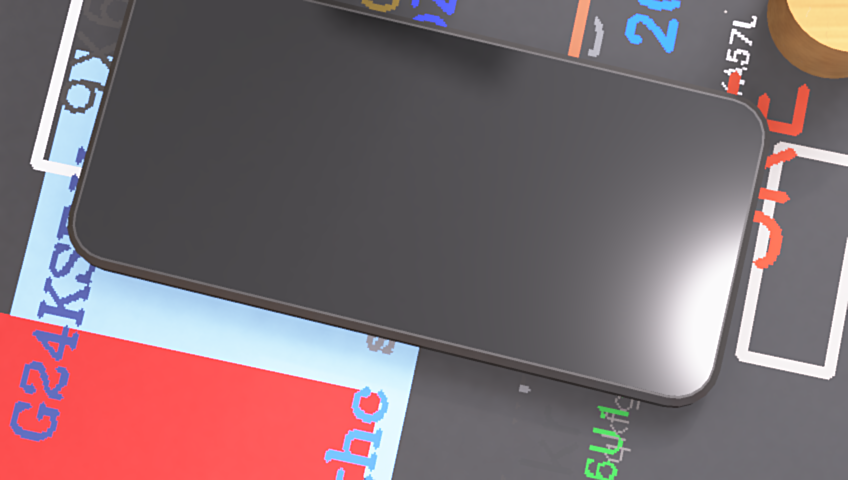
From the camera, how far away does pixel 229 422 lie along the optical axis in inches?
15.60

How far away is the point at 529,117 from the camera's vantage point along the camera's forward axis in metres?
0.398

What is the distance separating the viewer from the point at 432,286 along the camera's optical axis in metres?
0.392

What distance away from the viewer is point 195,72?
1.315ft

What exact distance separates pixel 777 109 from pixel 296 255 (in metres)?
0.110

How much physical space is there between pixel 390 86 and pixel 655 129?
0.058 metres

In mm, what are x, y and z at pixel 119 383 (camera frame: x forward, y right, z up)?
(398, -66, -31)

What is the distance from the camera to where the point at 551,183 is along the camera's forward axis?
395mm

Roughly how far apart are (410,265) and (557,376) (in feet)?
0.128

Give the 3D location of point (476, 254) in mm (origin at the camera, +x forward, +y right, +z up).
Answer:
(393, 11, -3)

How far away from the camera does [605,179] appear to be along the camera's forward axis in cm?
39.5

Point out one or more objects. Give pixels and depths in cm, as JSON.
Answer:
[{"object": "phone", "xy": [426, 189], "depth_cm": 39.6}]

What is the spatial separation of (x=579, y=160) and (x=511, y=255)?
0.025 meters

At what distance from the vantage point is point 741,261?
0.393 meters

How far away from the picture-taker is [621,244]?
39.3 cm
